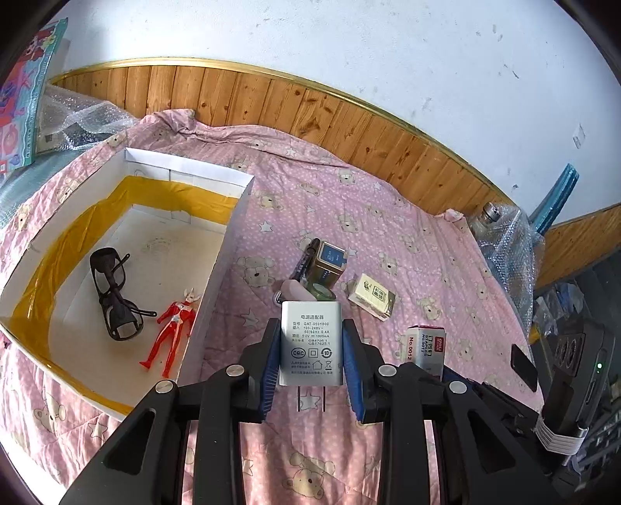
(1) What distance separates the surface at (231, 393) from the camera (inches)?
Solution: Close to 2.7 inches.
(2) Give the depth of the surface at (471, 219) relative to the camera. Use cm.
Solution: I'd estimate 68.6 centimetres.
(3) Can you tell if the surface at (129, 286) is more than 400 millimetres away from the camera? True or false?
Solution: false
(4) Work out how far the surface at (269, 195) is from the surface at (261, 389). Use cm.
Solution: Just about 45.2 centimetres.
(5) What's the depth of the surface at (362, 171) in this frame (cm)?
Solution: Approximately 63.1 centimetres.
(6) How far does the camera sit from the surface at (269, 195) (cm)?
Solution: It's 47.9 centimetres away.
